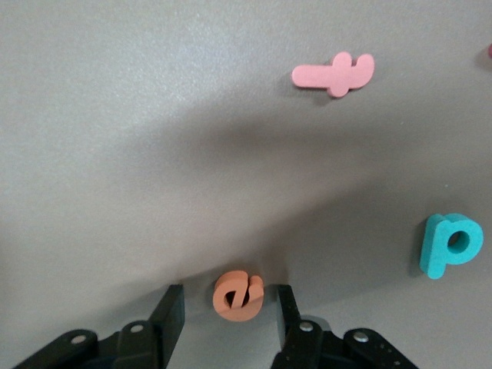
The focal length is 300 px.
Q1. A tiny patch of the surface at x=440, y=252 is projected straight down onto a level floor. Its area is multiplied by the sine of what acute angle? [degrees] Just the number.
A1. 89

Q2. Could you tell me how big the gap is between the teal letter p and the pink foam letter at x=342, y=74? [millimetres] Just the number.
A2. 72

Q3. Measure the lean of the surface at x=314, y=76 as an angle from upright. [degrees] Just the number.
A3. 86

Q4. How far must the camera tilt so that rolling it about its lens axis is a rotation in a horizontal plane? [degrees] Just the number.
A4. 14

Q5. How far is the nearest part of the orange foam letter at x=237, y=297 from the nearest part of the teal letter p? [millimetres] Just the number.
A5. 79

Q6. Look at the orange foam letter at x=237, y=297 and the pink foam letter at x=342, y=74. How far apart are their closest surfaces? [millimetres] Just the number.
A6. 91

